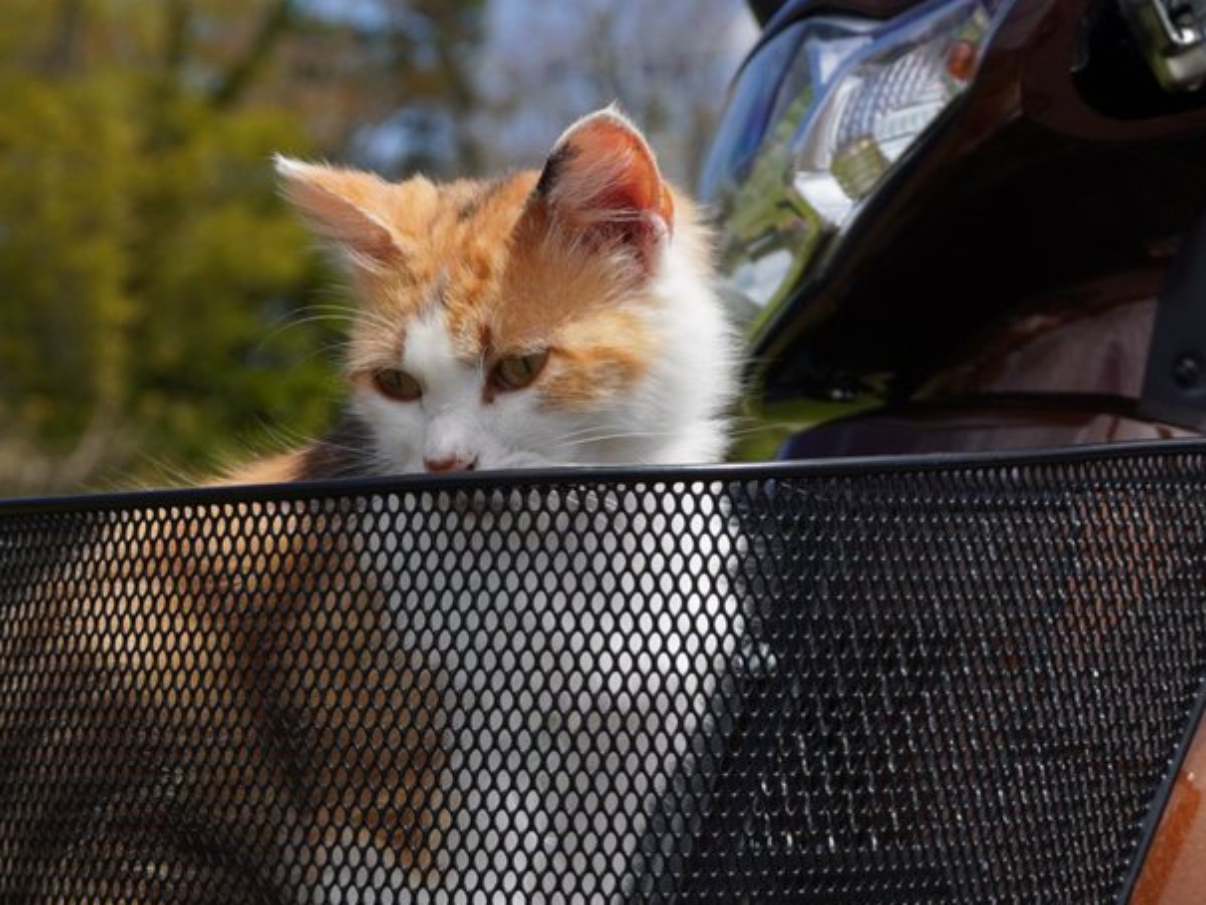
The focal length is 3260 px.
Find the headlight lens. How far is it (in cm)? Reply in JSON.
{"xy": [838, 128], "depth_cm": 107.2}
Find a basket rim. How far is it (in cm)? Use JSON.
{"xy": [608, 479], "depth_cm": 80.5}
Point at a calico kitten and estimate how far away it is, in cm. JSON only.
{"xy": [521, 313], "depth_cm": 106.4}
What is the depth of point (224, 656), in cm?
83.2
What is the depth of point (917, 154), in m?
1.02
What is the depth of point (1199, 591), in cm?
87.2
